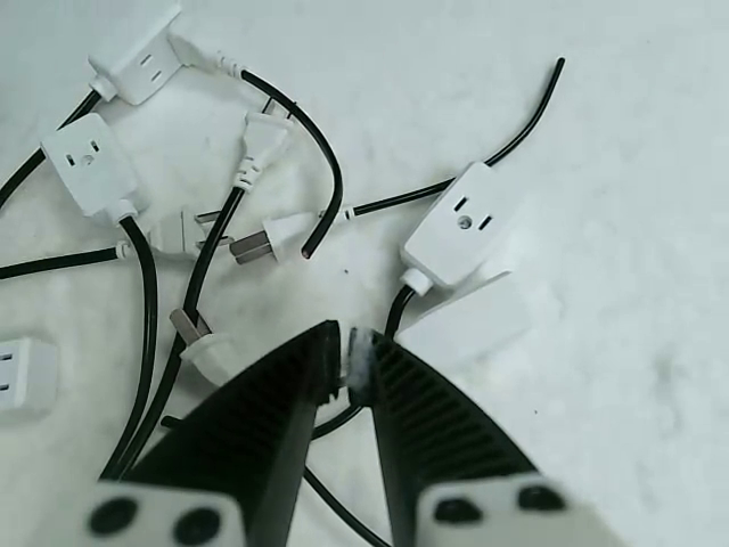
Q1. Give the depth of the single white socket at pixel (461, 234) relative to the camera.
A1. about 202 millimeters

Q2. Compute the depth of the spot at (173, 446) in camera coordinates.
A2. about 91 millimeters

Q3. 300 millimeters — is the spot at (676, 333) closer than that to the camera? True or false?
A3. true

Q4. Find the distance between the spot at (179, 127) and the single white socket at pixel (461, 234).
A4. about 153 millimeters

